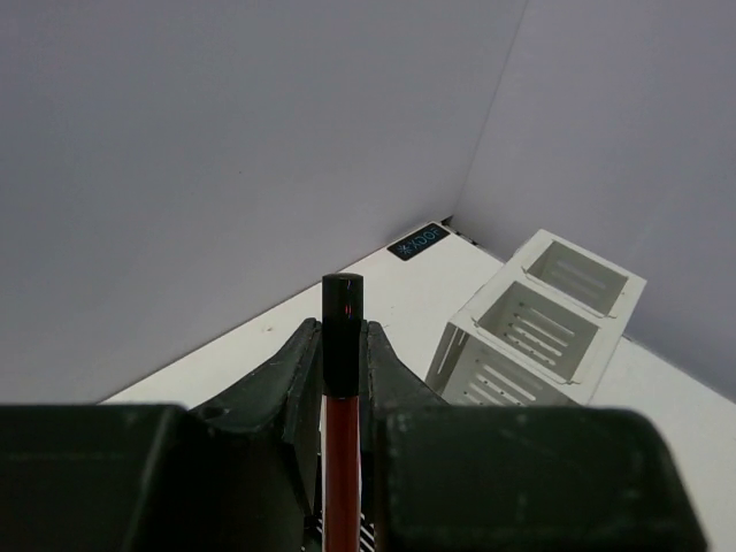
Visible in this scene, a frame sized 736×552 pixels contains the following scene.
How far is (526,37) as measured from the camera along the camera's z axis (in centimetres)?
54.8

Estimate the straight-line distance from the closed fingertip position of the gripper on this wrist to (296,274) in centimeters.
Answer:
34.9

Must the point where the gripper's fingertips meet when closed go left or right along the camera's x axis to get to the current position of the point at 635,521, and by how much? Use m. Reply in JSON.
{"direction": "right", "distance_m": 0.023}

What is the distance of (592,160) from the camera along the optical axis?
55.1 centimetres

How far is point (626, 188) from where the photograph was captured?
53.7 cm

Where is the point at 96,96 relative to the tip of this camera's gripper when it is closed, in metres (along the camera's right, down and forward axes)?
(-0.143, -0.120, 0.102)

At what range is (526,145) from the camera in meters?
0.60

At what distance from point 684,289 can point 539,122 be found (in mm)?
269

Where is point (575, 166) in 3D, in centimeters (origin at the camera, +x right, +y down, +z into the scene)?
(27.4, -14.5, 56.8)

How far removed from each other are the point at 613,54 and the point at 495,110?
0.15 meters

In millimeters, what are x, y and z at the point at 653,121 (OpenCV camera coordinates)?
(324, -175, 492)

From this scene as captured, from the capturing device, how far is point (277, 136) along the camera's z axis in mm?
366

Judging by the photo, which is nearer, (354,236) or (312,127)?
(312,127)

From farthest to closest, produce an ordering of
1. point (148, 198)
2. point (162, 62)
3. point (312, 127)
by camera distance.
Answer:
point (312, 127) > point (148, 198) > point (162, 62)

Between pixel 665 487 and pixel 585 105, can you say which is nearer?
pixel 665 487

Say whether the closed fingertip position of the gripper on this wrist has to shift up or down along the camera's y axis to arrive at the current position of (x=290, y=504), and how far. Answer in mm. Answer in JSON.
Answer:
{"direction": "down", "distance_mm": 21}

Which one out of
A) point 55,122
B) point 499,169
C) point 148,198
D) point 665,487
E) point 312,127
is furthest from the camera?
point 499,169

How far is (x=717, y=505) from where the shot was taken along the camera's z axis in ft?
1.30

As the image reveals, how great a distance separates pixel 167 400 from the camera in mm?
389

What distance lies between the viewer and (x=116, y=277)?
1.073 ft

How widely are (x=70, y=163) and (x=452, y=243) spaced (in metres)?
0.48

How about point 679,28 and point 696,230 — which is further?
point 696,230

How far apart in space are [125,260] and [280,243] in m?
0.15

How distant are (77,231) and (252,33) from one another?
0.17 meters

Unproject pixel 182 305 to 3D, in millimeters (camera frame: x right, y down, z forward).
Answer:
(-154, 22, 391)

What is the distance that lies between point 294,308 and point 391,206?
180 mm

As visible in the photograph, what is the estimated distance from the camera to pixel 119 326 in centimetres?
35.1
